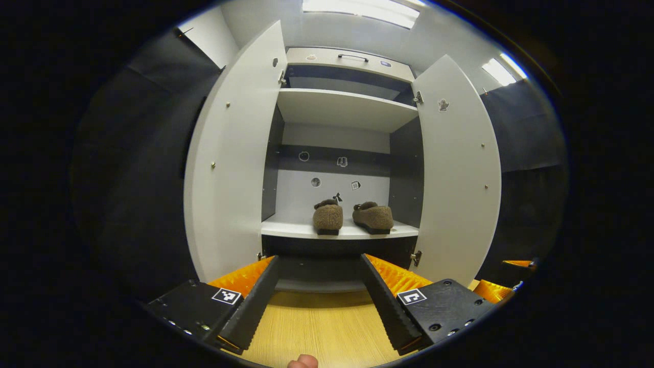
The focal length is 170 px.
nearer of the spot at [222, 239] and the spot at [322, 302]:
the spot at [222, 239]
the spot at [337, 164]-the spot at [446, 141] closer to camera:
the spot at [446, 141]
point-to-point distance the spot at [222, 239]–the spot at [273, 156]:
38.2 centimeters
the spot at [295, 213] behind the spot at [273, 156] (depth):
13.9 centimeters
